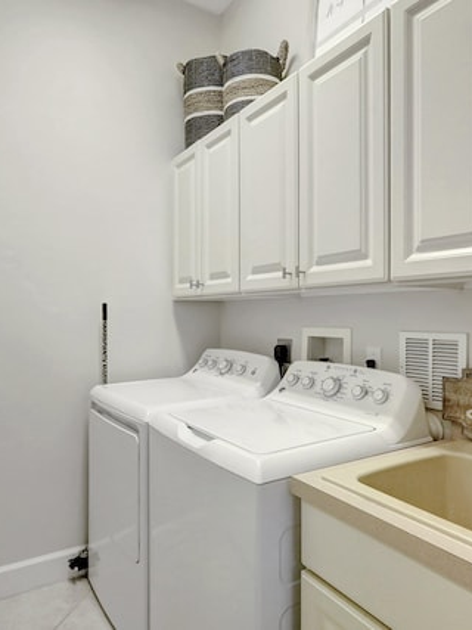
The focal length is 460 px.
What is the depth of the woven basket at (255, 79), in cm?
201.2
